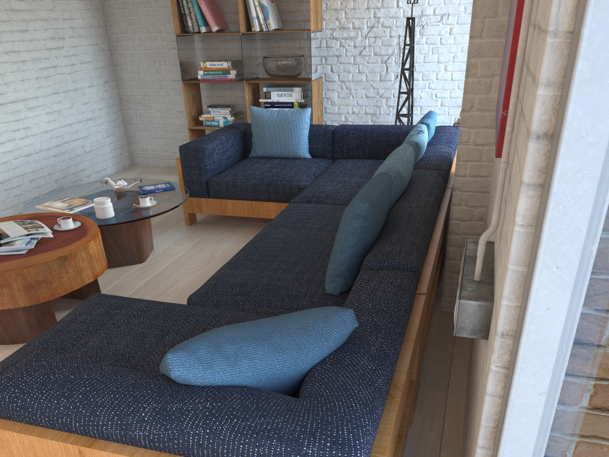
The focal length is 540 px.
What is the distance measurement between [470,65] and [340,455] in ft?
6.55

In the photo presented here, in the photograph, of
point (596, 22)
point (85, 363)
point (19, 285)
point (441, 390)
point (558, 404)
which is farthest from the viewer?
point (19, 285)

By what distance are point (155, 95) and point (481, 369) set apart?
5.50 metres

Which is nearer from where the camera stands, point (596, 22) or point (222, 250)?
point (596, 22)

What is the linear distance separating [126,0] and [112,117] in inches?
44.8

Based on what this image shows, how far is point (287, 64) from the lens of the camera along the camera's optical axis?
206 inches

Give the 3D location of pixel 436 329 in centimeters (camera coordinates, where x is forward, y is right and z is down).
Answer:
(277, 69, 52)

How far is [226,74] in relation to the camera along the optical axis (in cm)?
547

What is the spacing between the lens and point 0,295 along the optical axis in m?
2.58

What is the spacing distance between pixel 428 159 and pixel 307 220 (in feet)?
2.91

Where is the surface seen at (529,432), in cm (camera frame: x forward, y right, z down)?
(99, 44, 39)

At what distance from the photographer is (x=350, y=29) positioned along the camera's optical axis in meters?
5.34

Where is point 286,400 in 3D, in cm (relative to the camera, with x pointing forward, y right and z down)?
(126, -4, 41)

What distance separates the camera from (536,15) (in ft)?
3.77

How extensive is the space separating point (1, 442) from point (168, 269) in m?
2.29

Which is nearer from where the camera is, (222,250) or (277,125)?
(222,250)

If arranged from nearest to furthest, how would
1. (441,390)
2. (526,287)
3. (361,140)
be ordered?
1. (526,287)
2. (441,390)
3. (361,140)

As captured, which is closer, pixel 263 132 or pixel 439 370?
pixel 439 370

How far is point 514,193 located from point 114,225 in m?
2.68

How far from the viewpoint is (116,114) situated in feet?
20.4

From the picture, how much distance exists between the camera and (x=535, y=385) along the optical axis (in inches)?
37.5

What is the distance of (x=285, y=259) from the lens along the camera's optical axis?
260cm

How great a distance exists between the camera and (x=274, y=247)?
2.75 m
